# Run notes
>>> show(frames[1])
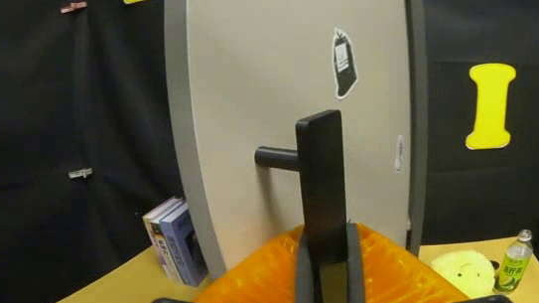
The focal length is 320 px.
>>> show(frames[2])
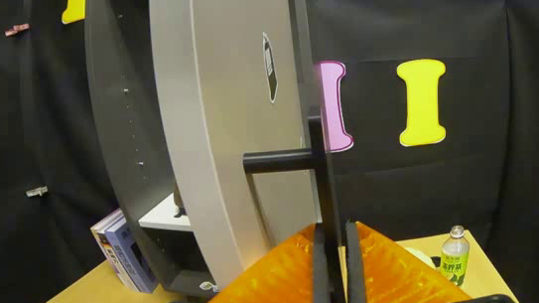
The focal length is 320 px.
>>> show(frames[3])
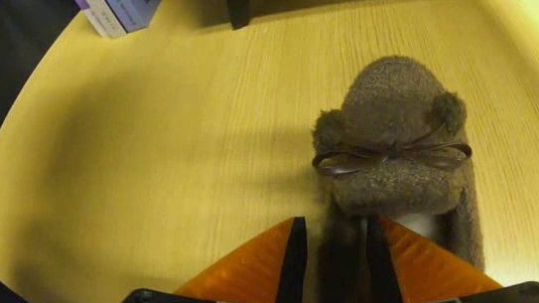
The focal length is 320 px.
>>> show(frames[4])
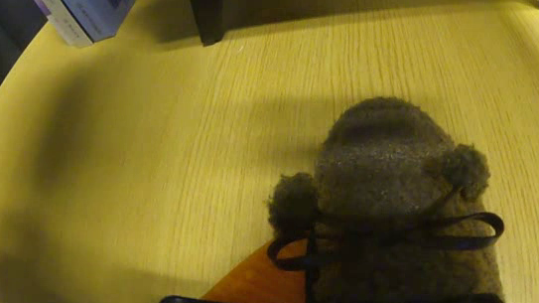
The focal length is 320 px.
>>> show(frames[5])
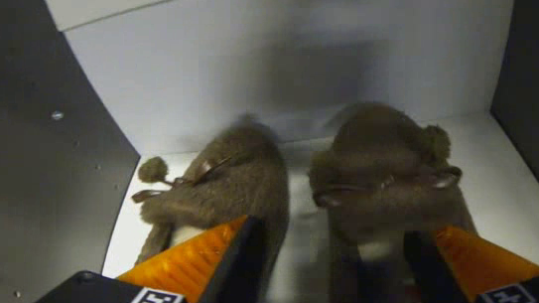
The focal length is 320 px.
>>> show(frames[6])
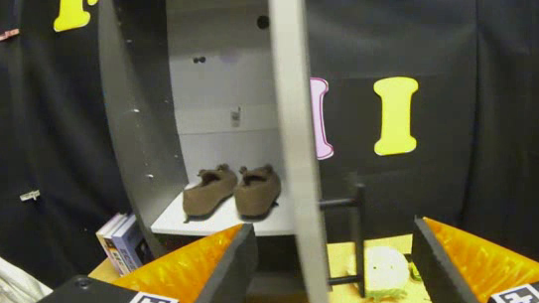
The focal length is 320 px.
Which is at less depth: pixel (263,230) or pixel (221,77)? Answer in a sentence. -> The closer one is pixel (263,230).
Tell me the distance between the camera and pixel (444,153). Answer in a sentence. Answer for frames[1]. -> It's about 39.0 inches away.
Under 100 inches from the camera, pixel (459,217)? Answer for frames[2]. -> yes
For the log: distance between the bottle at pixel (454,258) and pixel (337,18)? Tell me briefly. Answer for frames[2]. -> Somewhere around 35.0 inches.
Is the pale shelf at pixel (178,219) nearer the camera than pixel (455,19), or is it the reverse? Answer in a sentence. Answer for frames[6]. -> The pale shelf at pixel (178,219) is closest.
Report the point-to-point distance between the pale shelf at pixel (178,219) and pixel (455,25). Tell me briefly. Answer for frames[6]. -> About 47.5 inches apart.
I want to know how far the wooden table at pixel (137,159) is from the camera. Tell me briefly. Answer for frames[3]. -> 11.5 inches from the camera.
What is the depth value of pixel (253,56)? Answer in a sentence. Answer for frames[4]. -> It's about 10.3 inches away.
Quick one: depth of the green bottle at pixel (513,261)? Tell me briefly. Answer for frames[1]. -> 21.1 inches, roughly.
